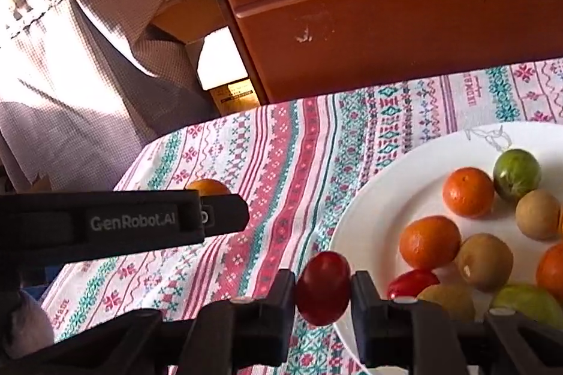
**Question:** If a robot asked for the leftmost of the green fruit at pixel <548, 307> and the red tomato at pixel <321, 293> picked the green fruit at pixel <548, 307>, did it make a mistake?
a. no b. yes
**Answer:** b.

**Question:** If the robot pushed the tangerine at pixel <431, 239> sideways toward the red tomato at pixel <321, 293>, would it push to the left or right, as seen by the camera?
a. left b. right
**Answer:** a.

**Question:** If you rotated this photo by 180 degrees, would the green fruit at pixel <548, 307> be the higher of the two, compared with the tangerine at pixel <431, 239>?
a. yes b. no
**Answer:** a.

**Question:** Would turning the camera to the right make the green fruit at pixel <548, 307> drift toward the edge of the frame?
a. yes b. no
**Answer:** b.

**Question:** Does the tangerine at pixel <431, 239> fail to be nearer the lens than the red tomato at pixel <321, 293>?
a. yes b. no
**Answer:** a.

